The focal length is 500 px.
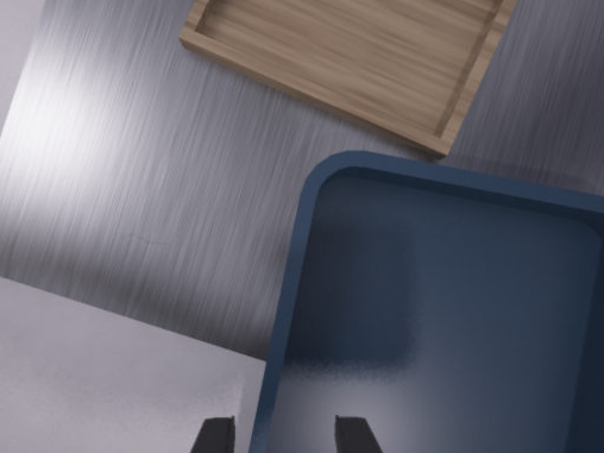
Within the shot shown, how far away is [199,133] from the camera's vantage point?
0.234m

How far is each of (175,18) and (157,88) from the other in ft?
0.113

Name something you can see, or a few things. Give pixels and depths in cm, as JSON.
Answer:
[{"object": "tray", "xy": [454, 344], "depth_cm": 22.7}]

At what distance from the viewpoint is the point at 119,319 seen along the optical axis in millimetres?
230

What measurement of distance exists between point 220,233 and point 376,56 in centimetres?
10.8

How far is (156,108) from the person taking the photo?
0.768 feet

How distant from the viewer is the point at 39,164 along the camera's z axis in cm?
23.2

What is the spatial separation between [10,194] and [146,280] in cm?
7.7

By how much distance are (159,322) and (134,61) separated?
12.4 cm

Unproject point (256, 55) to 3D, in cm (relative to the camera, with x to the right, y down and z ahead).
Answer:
(-2.1, -7.9, 23.3)

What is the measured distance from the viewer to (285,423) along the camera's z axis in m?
0.223

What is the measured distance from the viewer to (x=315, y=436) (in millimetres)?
223

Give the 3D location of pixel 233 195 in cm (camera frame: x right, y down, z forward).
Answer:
(-3.2, -1.4, 23.2)

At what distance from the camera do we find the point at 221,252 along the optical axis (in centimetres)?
23.1

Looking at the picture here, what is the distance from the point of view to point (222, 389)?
0.229 meters
